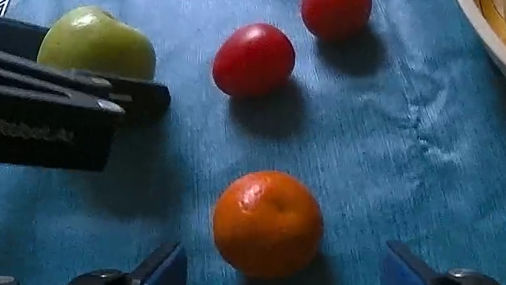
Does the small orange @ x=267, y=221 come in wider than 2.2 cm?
Yes
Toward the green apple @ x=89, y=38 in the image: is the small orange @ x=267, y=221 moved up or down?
Up
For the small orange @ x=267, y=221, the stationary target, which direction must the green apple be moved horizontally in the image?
Right
